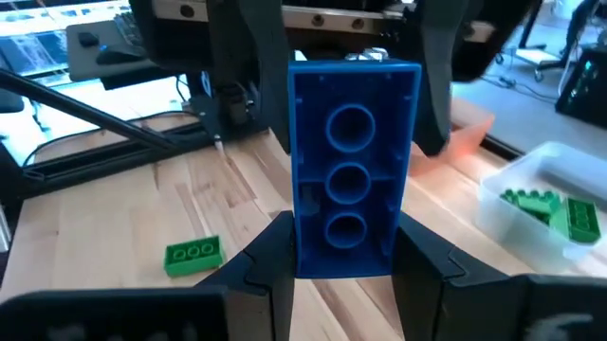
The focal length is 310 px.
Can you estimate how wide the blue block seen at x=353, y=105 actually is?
about 31 millimeters

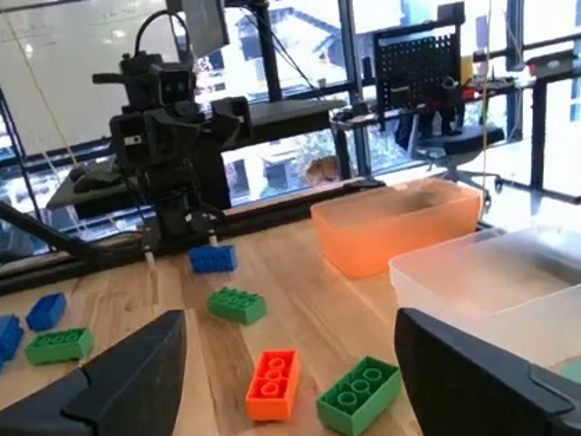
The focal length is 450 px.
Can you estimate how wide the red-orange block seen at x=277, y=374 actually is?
about 36 millimeters

